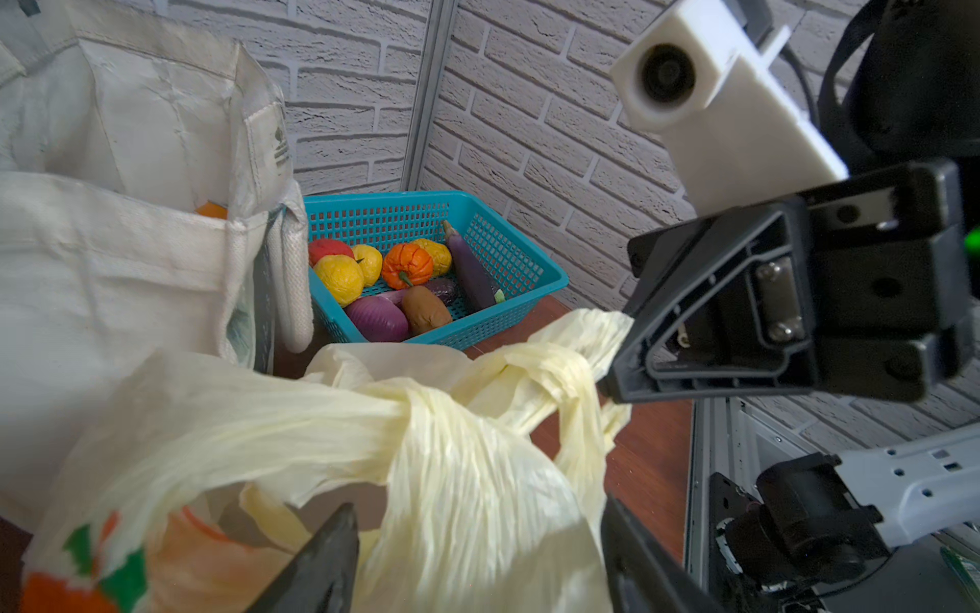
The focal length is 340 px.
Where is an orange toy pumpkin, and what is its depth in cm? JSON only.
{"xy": [406, 269], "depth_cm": 50.5}
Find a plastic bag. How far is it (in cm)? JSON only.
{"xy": [485, 539], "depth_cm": 8.7}
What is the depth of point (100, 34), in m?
0.275
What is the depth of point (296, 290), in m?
0.222
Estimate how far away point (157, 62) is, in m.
0.298
